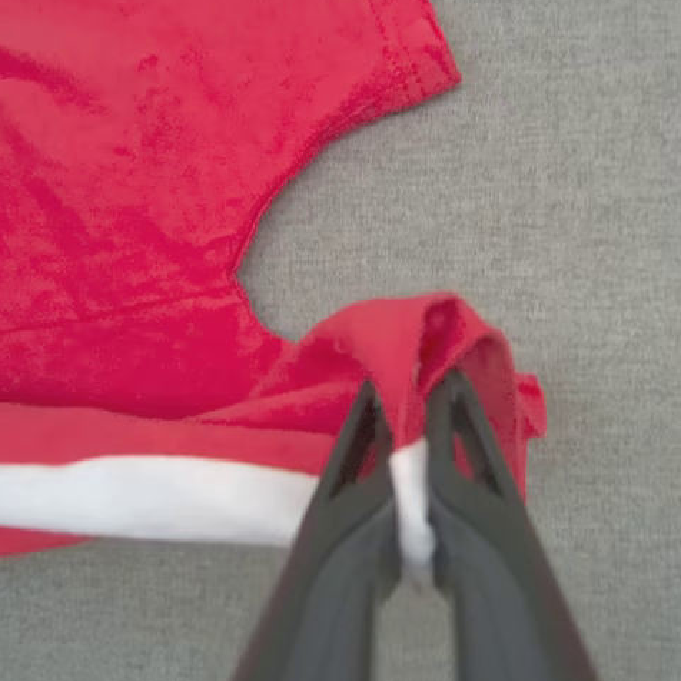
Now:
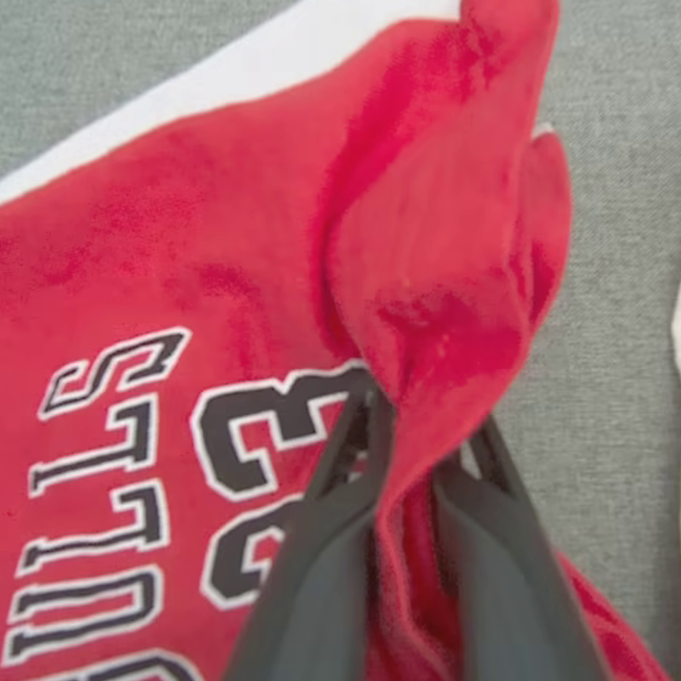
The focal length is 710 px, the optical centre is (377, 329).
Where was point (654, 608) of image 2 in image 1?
out of view
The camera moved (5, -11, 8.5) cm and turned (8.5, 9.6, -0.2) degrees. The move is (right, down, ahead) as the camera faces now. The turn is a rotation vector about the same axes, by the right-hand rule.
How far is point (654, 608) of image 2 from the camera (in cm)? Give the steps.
In image 1: out of view, so can't triangulate
Depth by eye ≈ 14.9 cm
